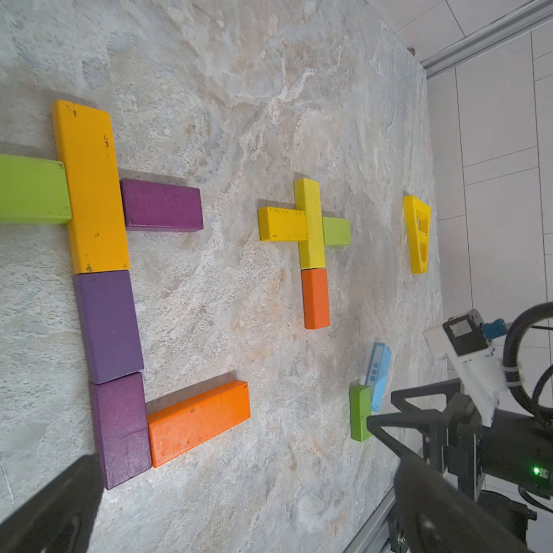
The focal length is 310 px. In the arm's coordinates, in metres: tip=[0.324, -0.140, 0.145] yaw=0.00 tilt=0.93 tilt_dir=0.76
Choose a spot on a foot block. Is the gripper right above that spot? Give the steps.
Foot block: pixel (185, 425)
Going straight down, the gripper lands at: (109, 401)
Error right in the picture ≈ 0.051 m
Error up in the picture ≈ -0.022 m
Picture right, in the arm's axes = (cos(yaw), sin(yaw)) = (cos(0.00), sin(0.00)) = (1.000, 0.000)
Picture up, in the arm's axes = (-sin(yaw), cos(yaw)) = (0.000, 1.000)
Move = error right × picture right + error up × picture up = 0.051 × (1.000, 0.000) + (-0.022) × (0.000, 1.000) = (0.051, -0.022) m
Target = tip + move = (0.324, -0.140) + (0.051, -0.022) = (0.375, -0.162) m
Distance to move = √(0.051² + (-0.022)²) = 0.056 m
Lined up (within 0.02 m)? 0.056 ≥ 0.02, so no
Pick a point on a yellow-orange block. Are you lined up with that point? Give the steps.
Yellow-orange block: pixel (83, 125)
Going straight down, the gripper lands at: (109, 401)
Error right in the picture ≈ -0.024 m
Error up in the picture ≈ 0.147 m
Picture right, in the arm's axes = (cos(yaw), sin(yaw)) = (cos(0.00), sin(0.00)) = (1.000, 0.000)
Picture up, in the arm's axes = (-sin(yaw), cos(yaw)) = (0.000, 1.000)
Move = error right × picture right + error up × picture up = -0.024 × (1.000, 0.000) + 0.147 × (0.000, 1.000) = (-0.024, 0.147) m
Target = tip + move = (0.324, -0.140) + (-0.024, 0.147) = (0.300, 0.007) m
Distance to move = √((-0.024)² + 0.147²) = 0.149 m
Lined up (within 0.02 m)? 0.149 ≥ 0.02, so no
